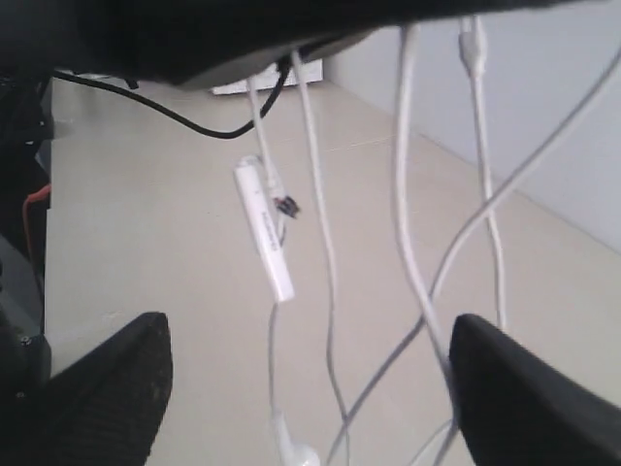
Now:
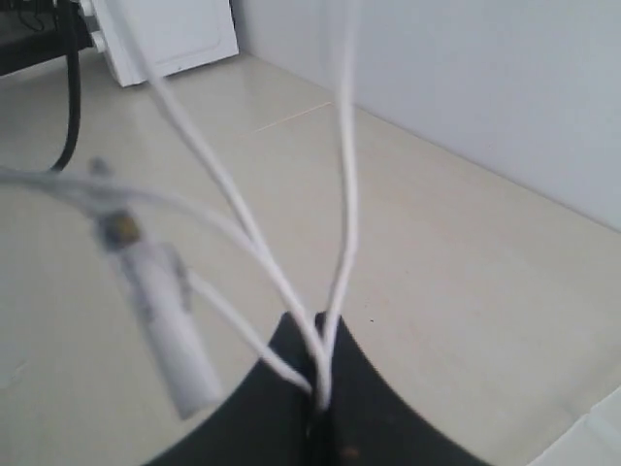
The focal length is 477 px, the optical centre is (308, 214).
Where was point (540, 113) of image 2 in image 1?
[617, 172]
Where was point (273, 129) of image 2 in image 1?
[349, 151]
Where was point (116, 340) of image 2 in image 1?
[197, 306]
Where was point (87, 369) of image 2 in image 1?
[170, 325]
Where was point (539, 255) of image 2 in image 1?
[599, 304]
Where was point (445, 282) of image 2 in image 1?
[505, 311]
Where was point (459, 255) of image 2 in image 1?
[520, 291]
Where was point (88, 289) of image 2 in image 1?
[175, 260]
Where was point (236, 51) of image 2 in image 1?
[320, 78]
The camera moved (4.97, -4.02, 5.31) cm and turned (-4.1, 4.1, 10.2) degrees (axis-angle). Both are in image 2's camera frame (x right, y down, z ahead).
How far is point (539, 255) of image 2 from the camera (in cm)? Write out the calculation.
Match in image 1: (599, 304)
Lens distortion: small
Without the rotation = (599, 304) rotated by (4.1, -4.1, -10.2) degrees = (560, 219)
Disparity in y = 219 - 255 = -36 px
Pixels from centre = 219 - 214 = 5 px
Depth = (focal length · move down - pixels from centre · move ahead) / disparity = (477 · (-4.02) - 5 · 5.31) / (-36) = (-1917.54 - 26.55) / (-36) = -1944.09 / (-36) = 54.0 cm
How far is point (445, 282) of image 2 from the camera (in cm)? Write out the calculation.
Match in image 1: (505, 311)
Lens distortion: small
Without the rotation = (505, 311) rotated by (4.1, -4.1, -10.2) degrees = (475, 242)
Disparity in y = 242 - 282 = -40 px
Pixels from centre = 242 - 214 = 28 px
Depth = (focal length · move down - pixels from centre · move ahead) / disparity = (477 · (-4.02) - 28 · 5.31) / (-40) = (-1917.54 - 148.68) / (-40) = -2066.22 / (-40) = 51.7 cm
